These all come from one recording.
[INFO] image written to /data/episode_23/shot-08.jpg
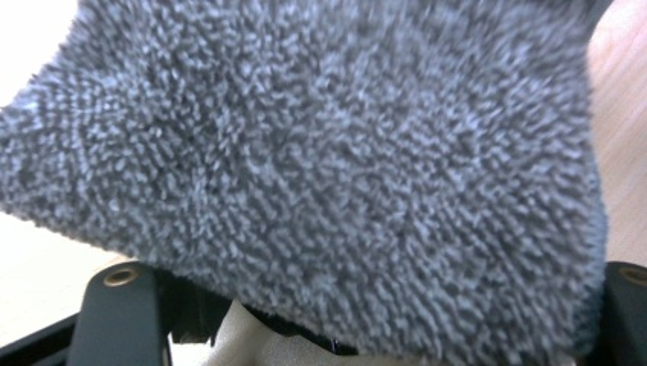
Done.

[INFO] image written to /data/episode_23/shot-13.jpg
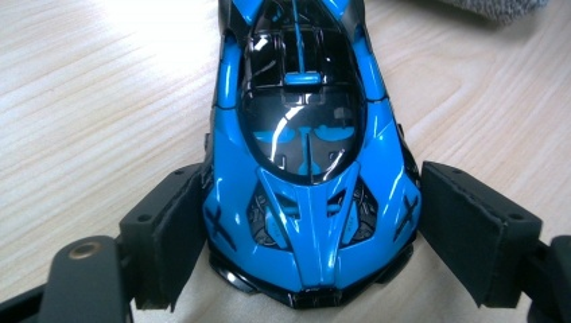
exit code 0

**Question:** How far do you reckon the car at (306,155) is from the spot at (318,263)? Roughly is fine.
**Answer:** roughly 0.03 m

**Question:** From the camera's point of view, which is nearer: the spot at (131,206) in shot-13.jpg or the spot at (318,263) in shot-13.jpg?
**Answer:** the spot at (318,263) in shot-13.jpg

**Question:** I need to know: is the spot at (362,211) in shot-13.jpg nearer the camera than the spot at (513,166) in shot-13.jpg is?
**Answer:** yes

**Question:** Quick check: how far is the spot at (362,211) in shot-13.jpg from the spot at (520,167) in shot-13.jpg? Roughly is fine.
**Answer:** roughly 0.09 m

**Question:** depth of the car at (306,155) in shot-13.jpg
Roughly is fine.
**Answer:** roughly 0.08 m

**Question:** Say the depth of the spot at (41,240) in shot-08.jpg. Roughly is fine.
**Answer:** roughly 0.11 m

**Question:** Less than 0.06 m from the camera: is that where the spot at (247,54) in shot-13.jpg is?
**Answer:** no

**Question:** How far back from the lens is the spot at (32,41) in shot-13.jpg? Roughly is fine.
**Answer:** roughly 0.16 m

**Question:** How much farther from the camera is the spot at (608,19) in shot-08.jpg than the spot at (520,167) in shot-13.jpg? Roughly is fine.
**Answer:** 0.05 m

